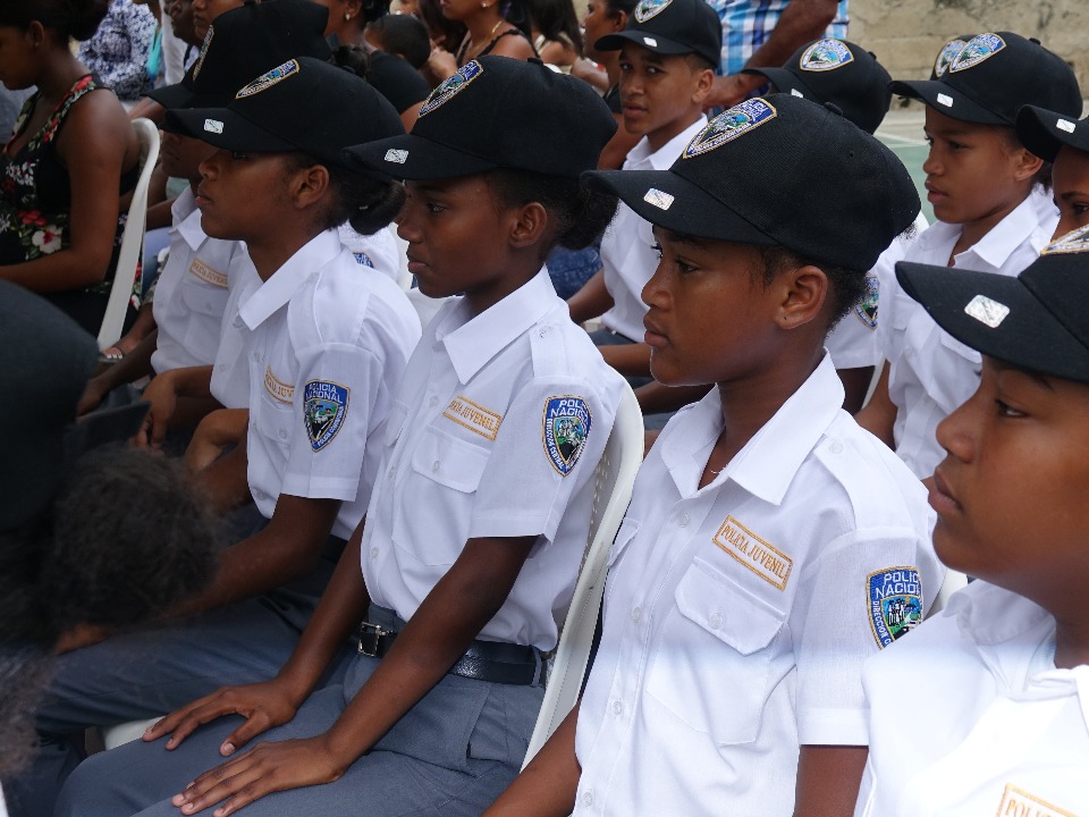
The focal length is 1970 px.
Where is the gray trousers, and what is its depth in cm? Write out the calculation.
Location: (378, 784)
Edges: (64, 789), (530, 732)
Apparent size = √((530 − 64)² + (789 − 732)²) = 469 px
Actual size ≈ 41.1 cm
Distance from the camera = focal length × actual size ÷ apparent size = 1970 × 41.1 ÷ 469 = 172.6 cm
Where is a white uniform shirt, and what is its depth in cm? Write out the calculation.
Location: (492, 455)
Edges: (481, 636), (542, 272)
Apparent size = √((542 − 481)² + (636 − 272)²) = 369 px
Actual size ≈ 33.3 cm
Distance from the camera = focal length × actual size ÷ apparent size = 1970 × 33.3 ÷ 369 = 177.8 cm
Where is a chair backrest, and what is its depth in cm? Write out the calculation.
Location: (591, 572)
Edges: (528, 764), (632, 392)
Apparent size = √((632 − 528)² + (764 − 392)²) = 386 px
Actual size ≈ 33.5 cm
Distance from the camera = focal length × actual size ÷ apparent size = 1970 × 33.5 ÷ 386 = 171.0 cm
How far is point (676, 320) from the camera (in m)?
1.597
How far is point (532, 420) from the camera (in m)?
1.737
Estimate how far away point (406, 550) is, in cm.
178.4
